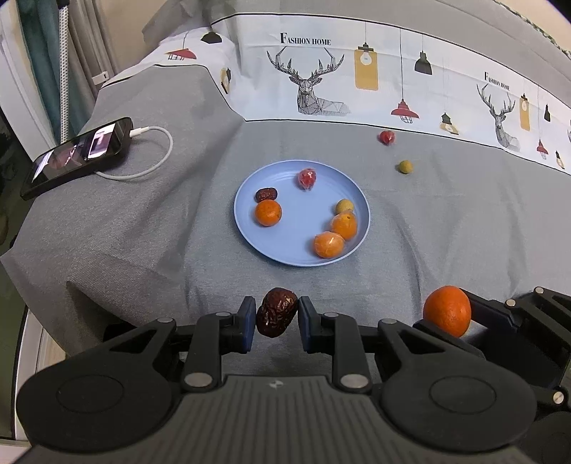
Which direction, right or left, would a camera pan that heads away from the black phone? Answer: right
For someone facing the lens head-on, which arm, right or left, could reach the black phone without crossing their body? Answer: right
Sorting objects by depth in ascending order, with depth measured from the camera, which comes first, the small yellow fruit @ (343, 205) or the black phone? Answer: the black phone
